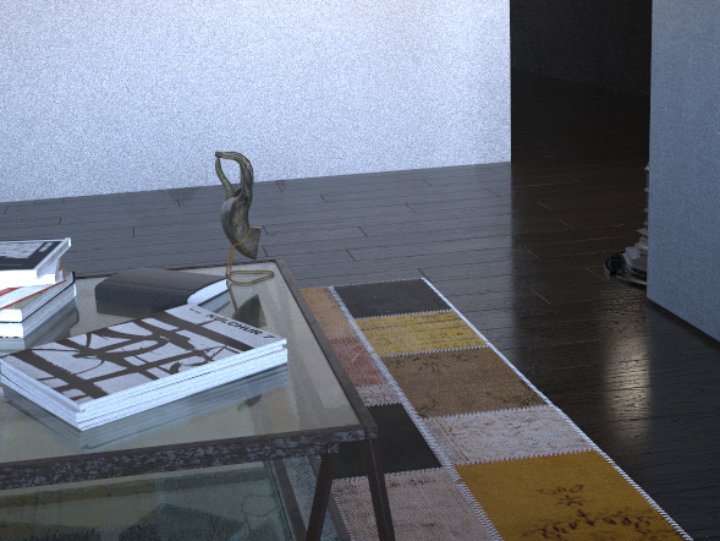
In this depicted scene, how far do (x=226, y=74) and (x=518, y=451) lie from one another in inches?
117

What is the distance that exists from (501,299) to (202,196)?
6.18 feet

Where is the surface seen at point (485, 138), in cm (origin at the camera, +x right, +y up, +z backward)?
(57, 60, -497)

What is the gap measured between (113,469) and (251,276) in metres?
0.68

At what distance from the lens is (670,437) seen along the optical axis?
214 cm

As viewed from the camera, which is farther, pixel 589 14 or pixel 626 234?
pixel 589 14

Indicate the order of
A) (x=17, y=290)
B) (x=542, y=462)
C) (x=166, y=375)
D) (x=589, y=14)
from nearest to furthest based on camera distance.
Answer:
(x=166, y=375), (x=17, y=290), (x=542, y=462), (x=589, y=14)

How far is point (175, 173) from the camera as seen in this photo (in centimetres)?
471

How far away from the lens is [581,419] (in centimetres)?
223

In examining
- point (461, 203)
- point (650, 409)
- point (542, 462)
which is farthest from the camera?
point (461, 203)

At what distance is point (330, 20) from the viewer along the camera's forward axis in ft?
15.4

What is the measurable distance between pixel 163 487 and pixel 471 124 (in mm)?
3609

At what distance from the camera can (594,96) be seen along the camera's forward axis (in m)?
7.16

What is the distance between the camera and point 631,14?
7.03 metres

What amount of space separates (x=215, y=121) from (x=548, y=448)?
295cm

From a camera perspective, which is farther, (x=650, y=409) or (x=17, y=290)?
(x=650, y=409)

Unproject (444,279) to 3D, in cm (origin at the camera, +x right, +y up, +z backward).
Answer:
(25, -3, -322)

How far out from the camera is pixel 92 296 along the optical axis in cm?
175

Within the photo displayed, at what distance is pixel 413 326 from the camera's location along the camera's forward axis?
9.15 feet

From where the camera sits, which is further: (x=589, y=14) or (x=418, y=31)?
(x=589, y=14)

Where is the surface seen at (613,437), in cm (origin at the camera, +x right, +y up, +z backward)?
(48, -32, -215)

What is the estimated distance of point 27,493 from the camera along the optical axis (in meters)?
1.54

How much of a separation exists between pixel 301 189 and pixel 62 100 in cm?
109
